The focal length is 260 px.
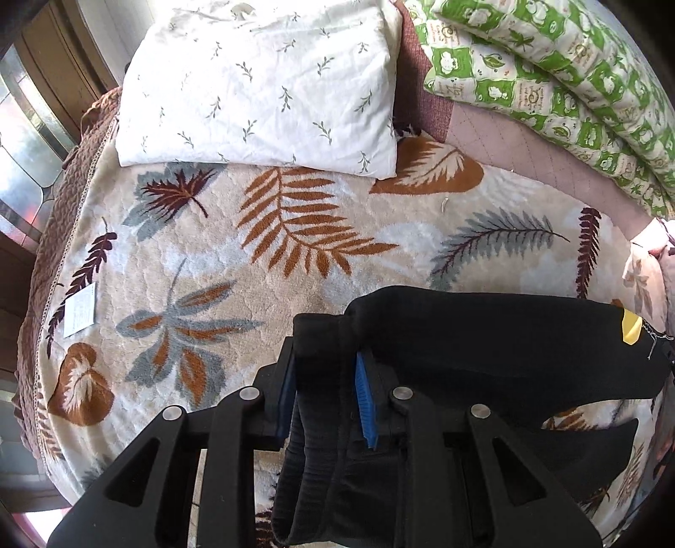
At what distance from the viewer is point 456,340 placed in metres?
0.130

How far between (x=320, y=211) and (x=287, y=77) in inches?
5.69

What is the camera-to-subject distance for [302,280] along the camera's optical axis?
23.1 cm

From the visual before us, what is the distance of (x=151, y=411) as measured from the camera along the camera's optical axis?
0.182m

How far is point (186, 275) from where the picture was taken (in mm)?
240

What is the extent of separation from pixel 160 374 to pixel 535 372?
32.3 centimetres

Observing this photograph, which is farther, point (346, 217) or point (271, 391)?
point (346, 217)

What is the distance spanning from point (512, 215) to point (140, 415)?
478 mm

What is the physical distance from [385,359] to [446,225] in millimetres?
190

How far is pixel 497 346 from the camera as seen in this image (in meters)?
0.134

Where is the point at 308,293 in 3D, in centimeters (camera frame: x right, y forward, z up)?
(-1.5, 22.7, -1.5)

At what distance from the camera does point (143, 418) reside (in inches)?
7.06

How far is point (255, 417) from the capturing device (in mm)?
69

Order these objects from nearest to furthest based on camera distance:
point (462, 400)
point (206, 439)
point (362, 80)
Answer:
point (206, 439) < point (462, 400) < point (362, 80)

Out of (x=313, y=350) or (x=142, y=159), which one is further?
(x=142, y=159)

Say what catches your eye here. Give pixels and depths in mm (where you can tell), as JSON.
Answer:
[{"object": "green-and-white quilt", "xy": [549, 76]}, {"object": "blanket", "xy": [211, 253], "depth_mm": 248}, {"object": "small white tag", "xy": [80, 310]}, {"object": "white pillow", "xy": [262, 84], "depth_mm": 197}]

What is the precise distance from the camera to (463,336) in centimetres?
13.1

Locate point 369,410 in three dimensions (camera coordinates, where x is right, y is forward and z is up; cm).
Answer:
(1.4, 7.5, -4.3)
